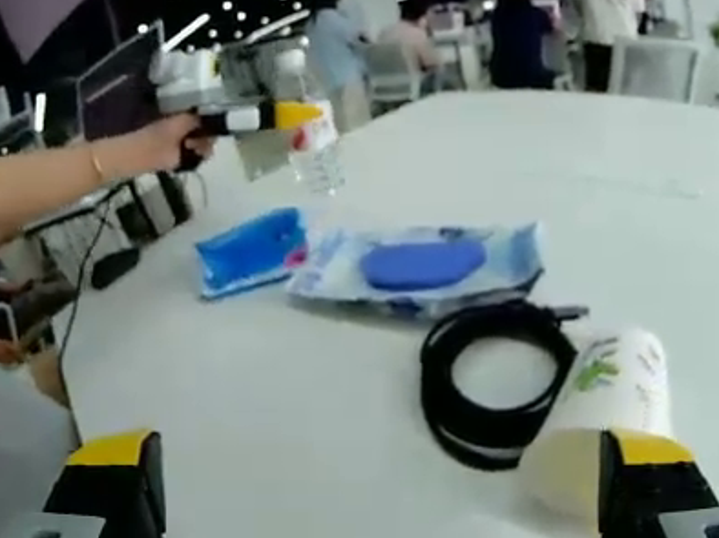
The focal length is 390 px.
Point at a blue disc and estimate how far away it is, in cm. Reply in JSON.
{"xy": [416, 265], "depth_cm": 32.5}
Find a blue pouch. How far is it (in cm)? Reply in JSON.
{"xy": [263, 248], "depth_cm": 40.3}
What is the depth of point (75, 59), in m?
2.43
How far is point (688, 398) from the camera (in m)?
0.17
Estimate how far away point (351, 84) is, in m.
2.93
